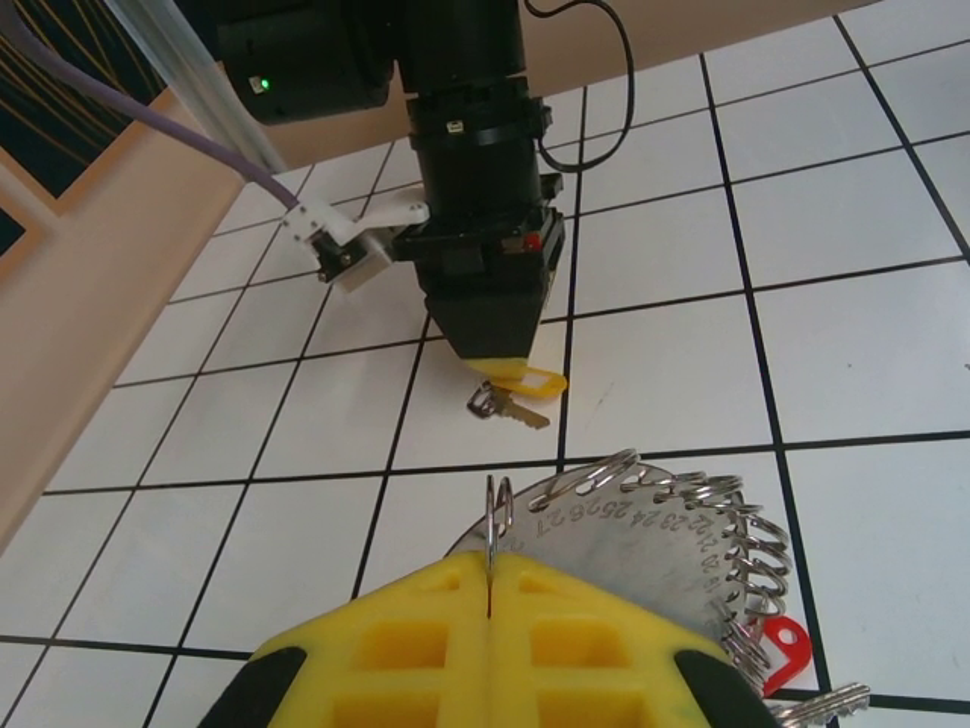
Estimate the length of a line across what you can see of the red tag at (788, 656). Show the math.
Physical span: about 2.2 cm
Edges: (788, 618), (788, 681)
Span in the image = 681 - 618 = 63 px
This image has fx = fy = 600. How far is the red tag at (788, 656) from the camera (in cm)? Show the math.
Depth = focal length * physical span / span in the image = 600 * 2.2 / 63 = 21.0 cm
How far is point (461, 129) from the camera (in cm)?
24.1
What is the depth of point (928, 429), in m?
0.246
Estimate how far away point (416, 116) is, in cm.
24.9
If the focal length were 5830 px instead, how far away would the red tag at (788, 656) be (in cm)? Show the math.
Depth = focal length * physical span / span in the image = 5830 * 2.2 / 63 = 203.6 cm
